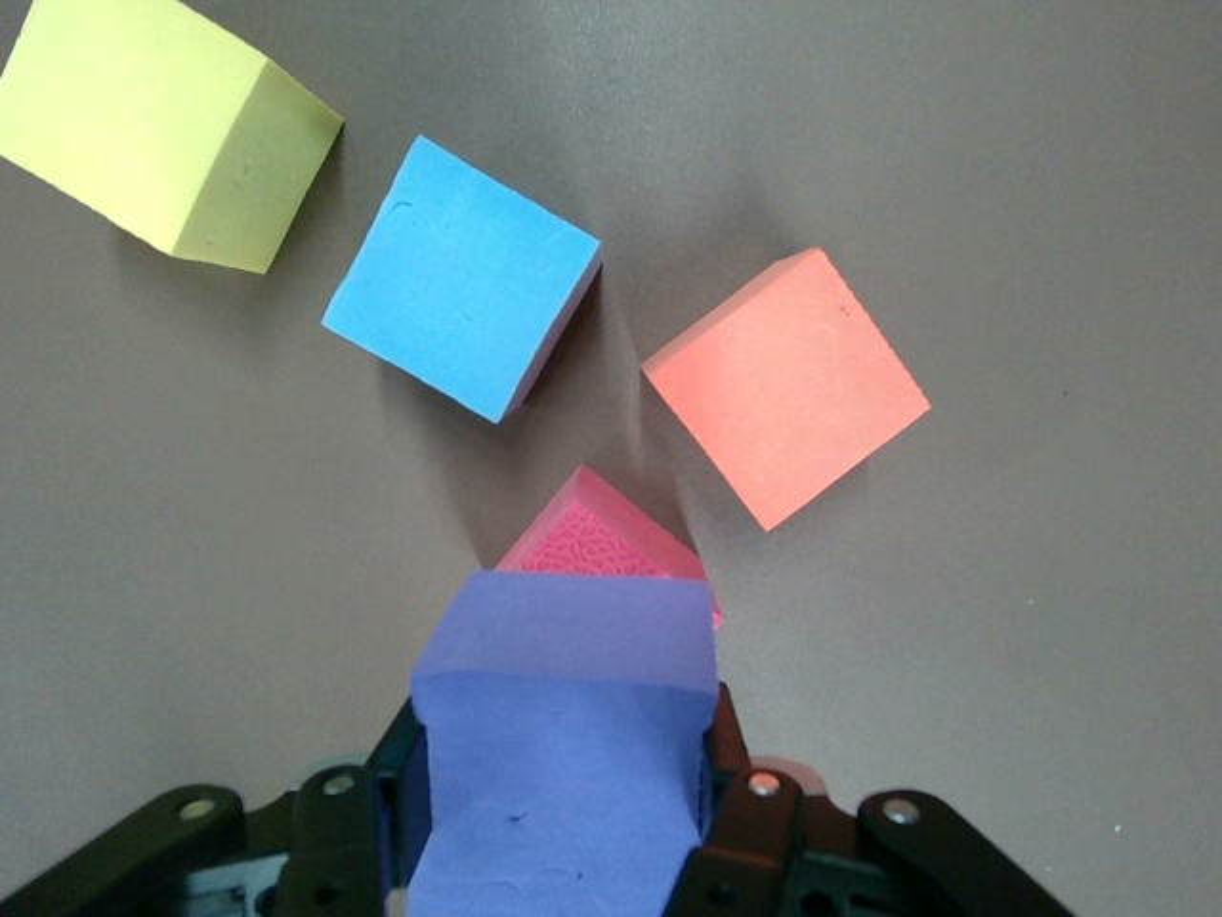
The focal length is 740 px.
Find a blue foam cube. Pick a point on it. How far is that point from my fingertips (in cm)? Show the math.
Where the fingertips would meet: pixel (570, 746), depth ≈ 16.4 cm
Blue foam cube: pixel (566, 688), depth ≈ 13.2 cm
Ahead = object depth - fingertip depth = 13.2 - 16.4 = -3.2 cm
Right of the fingertips ≈ 0.1 cm
Down from the fingertips ≈ -2.2 cm
Distance = √(ahead² + right² + down²) = √((-3.2)² + 0.1² + (-2.2)²) = 3.9 cm
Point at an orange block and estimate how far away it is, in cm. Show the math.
Location: (787, 383)
Edges: (706, 448), (871, 322)
Apparent size = √((871 - 706)² + (448 - 322)²) = 208 px
True size ≈ 6.0 cm
Depth = focal length · true size / apparent size = 740 · 6.0 / 208 = 21.3 cm
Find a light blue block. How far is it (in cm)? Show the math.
Location: (468, 277)
Edges: (411, 373), (513, 192)
Apparent size = √((513 - 411)² + (373 - 192)²) = 208 px
True size ≈ 6.0 cm
Depth = focal length · true size / apparent size = 740 · 6.0 / 208 = 21.3 cm
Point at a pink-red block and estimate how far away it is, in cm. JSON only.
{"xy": [592, 530], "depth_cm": 22.3}
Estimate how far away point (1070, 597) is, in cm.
29.2
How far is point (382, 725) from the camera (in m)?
0.299
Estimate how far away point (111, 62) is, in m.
0.199
